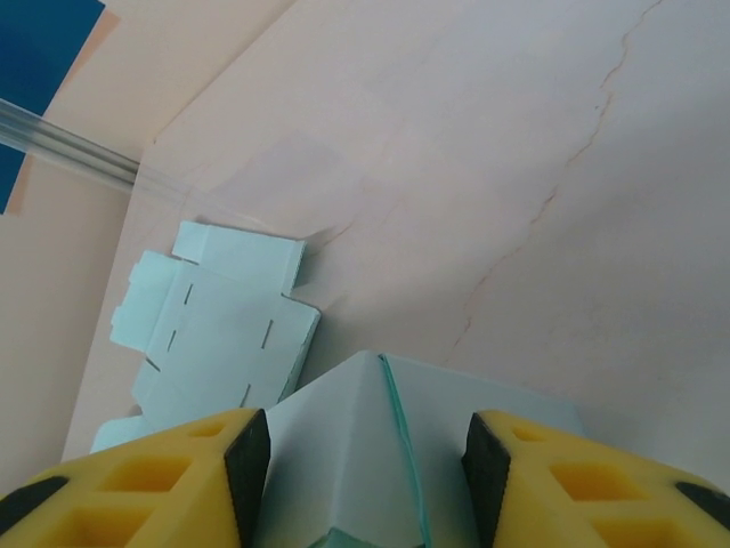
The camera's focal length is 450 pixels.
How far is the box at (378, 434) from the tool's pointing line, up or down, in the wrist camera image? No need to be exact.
up by 5 millimetres
